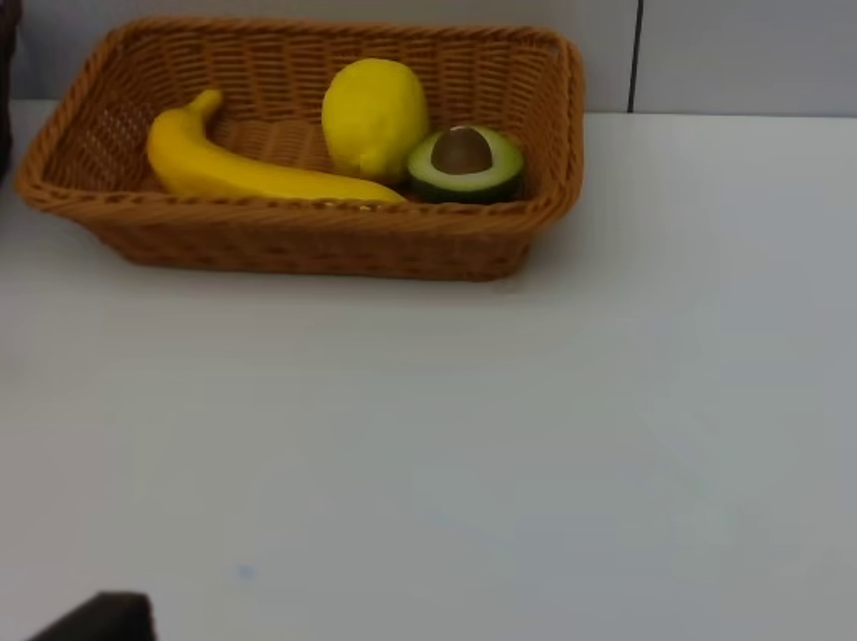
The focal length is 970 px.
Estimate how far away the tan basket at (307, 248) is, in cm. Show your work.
True size: about 29.8 cm
Edges: (32, 140), (582, 157)
Size in the image = sqrt((582 - 32)^2 + (157 - 140)^2) = 550 px
Distance = focal length * true size / size in the image = 970 * 29.8 / 550 = 52.6 cm
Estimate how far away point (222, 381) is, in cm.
49.7
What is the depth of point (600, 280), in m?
0.552
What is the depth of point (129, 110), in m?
0.607
